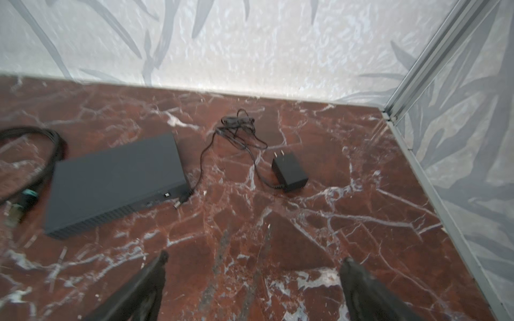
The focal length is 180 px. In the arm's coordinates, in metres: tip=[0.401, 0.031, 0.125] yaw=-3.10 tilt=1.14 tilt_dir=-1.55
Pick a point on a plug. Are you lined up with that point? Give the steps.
Plug: pixel (181, 201)
Going straight down, the gripper lands at: (243, 292)
Error right in the picture ≈ -0.089 m
Error up in the picture ≈ 0.099 m
Picture right, in the arm's axes = (cos(yaw), sin(yaw)) = (cos(-3.10), sin(-3.10)) = (-0.999, -0.042)
Picture up, in the arm's axes = (-sin(yaw), cos(yaw)) = (0.042, -0.999)
Move = error right · picture right + error up · picture up = -0.089 · (-0.999, -0.042) + 0.099 · (0.042, -0.999) = (0.093, -0.095) m
Goal = tip + move = (0.401, 0.031) + (0.093, -0.095) = (0.494, -0.064) m
Length of the move = √(0.093² + (-0.095)²) = 0.133 m
Lined up (within 0.02 m)? 0.133 ≥ 0.02, so no
